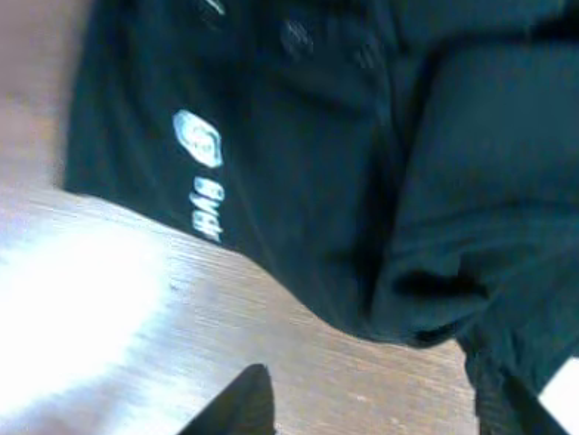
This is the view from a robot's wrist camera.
Weighing the point at (327,289) against the point at (93,8) for camera distance, the nearer is the point at (327,289).
Seen from the camera, the point at (291,190) lies at a depth of 8 inches.
The distance from the camera to the point at (576,256) comes out to 7 inches.
In the real scene, the point at (377,401) and the point at (327,289) are separated by 4 inches, point to point.
Comparing the point at (488,317) with the point at (377,401), the nearer to the camera is the point at (488,317).
A straight line from the point at (488,317) to the point at (93,8) would be 10 inches long.
Between the point at (576,256) and the point at (291,190), the distance is 5 inches.
The range from the camera to the point at (163,255) is 12 inches.
